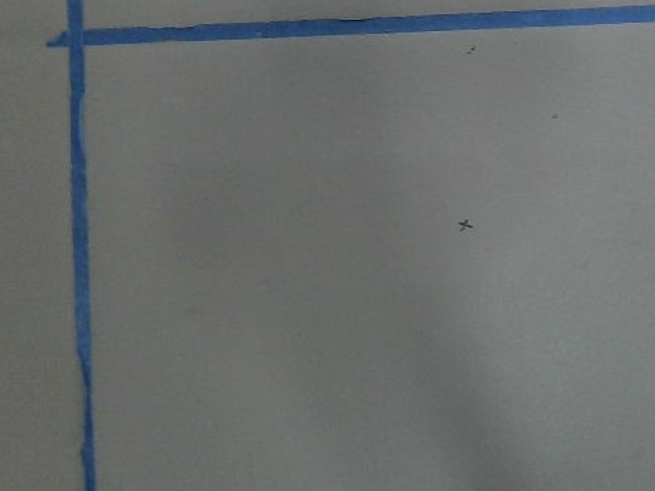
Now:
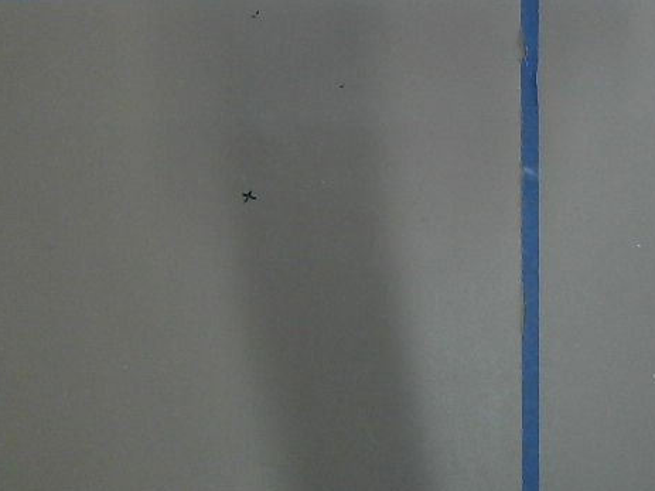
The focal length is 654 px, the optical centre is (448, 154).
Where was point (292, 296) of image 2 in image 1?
[508, 320]
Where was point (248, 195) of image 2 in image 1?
[464, 224]
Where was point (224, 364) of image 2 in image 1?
[443, 388]
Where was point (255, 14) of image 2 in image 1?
[470, 50]
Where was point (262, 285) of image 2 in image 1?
[479, 310]
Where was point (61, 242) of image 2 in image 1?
[283, 273]
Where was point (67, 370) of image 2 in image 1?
[289, 397]
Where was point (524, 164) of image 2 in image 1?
out of view
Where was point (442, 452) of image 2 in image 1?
out of view
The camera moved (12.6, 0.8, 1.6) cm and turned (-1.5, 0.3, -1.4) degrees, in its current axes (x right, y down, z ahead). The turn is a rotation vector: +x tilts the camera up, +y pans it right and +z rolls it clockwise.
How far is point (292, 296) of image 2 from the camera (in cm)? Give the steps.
Same point in image 1: (508, 320)
Lens distortion: small
Corrected for the turn = (508, 320) rotated by (1.5, -0.3, 1.4) degrees = (500, 303)
Shift in x = 500 - 292 = 208 px
Pixels from centre = 500 - 448 = 52 px
Depth = (focal length · move right - pixels from centre · move ahead) / shift = (654 · 12.6 - 52 · 1.6) / 208 = (8240.4 - 83.2) / 208 = 8157.2 / 208 = 39.2 cm
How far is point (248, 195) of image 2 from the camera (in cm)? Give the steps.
Same point in image 1: (464, 224)
Lens distortion: small
Corrected for the turn = (464, 224) rotated by (1.5, -0.3, 1.4) degrees = (459, 207)
Shift in x = 459 - 248 = 211 px
Pixels from centre = 459 - 448 = 11 px
Depth = (focal length · move right - pixels from centre · move ahead) / shift = (654 · 12.6 - 11 · 1.6) / 211 = (8240.4 - 17.6) / 211 = 8222.8 / 211 = 39.0 cm
